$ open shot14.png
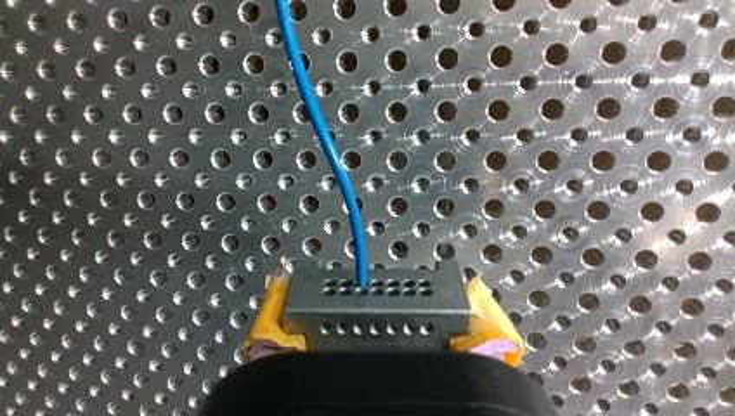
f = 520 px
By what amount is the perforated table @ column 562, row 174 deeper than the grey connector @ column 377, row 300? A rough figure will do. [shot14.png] 3 inches
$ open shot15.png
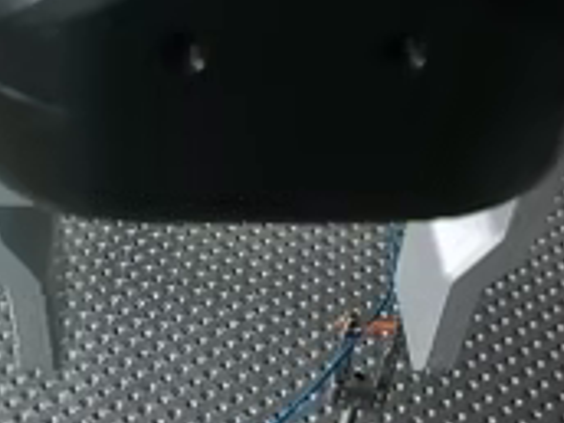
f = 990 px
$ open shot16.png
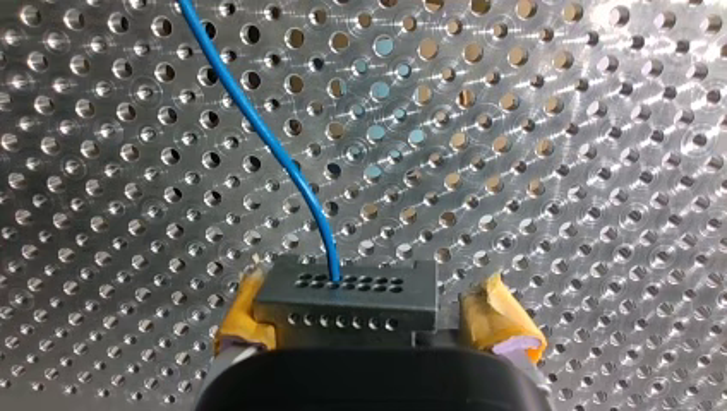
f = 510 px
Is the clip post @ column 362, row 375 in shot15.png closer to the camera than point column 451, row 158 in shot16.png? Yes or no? no
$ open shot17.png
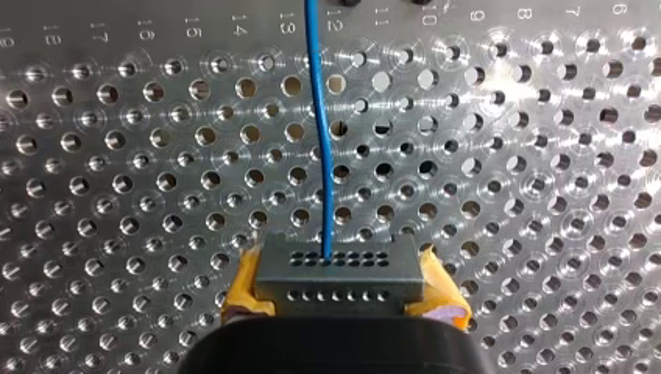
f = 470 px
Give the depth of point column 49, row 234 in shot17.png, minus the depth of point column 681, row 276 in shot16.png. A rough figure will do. -2 inches
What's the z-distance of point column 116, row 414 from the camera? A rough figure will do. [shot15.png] 25 inches
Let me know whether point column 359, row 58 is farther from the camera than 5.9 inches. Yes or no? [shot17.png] yes
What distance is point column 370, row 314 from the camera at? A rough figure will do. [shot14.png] 5 inches
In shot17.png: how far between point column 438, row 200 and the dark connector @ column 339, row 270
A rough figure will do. 5 inches
